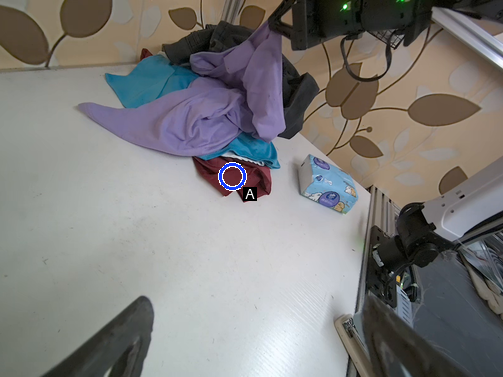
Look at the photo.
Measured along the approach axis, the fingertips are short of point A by 0.321 m.
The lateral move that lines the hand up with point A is 0.048 m left.
